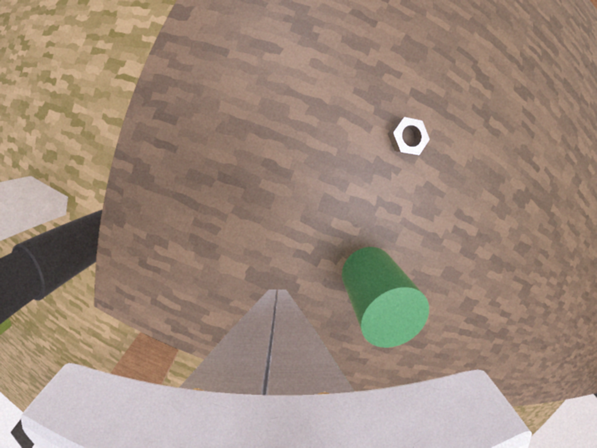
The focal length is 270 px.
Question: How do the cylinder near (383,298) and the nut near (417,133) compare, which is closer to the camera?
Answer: the cylinder

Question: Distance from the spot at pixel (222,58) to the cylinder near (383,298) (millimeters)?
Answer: 250 millimeters

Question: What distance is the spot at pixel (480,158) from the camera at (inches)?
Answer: 9.8 inches

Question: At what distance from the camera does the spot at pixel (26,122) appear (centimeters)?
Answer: 96.3 centimeters

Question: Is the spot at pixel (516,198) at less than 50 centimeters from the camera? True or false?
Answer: true

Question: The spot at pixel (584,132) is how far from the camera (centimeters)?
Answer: 23.5 centimeters

